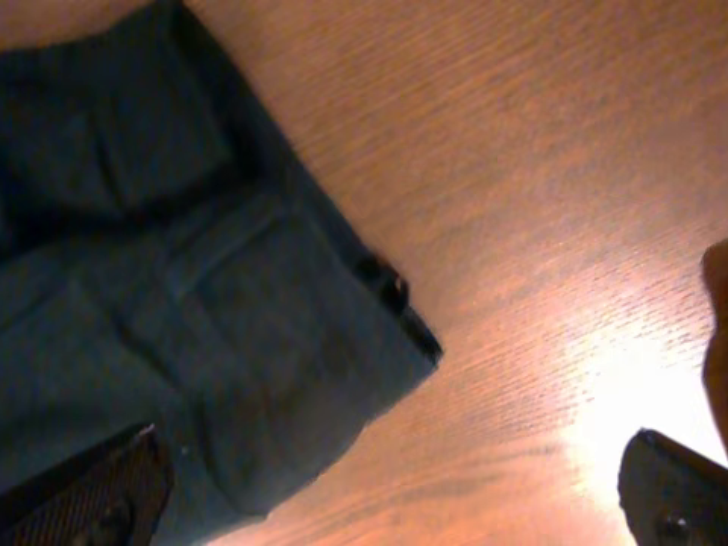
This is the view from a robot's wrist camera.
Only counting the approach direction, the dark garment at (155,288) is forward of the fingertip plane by 14 cm.
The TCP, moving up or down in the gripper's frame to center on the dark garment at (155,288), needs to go 4 cm down.
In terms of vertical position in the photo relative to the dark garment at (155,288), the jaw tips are further down.
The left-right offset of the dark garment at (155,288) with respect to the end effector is 12 cm left.
